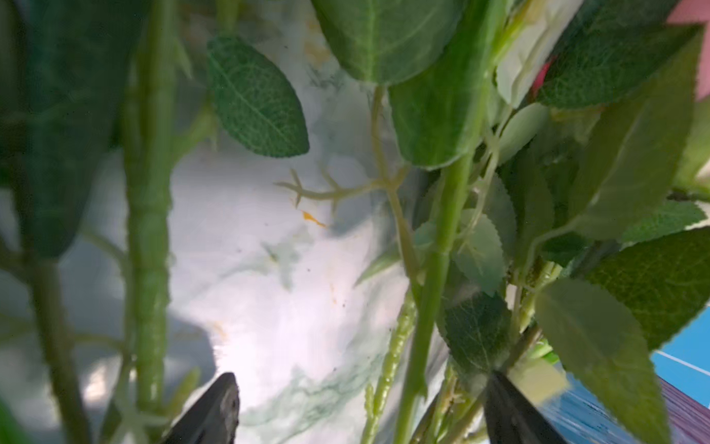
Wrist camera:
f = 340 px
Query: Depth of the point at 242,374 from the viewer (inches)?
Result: Approx. 4.4 inches
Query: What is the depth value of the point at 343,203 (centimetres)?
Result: Approx. 12.3 centimetres
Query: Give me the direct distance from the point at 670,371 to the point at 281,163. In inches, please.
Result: Approx. 30.7 inches
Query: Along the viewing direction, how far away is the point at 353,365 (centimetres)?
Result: Approx. 15.4 centimetres
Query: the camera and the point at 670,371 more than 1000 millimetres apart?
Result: No
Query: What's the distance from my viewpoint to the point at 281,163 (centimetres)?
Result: Approx. 10.0 centimetres
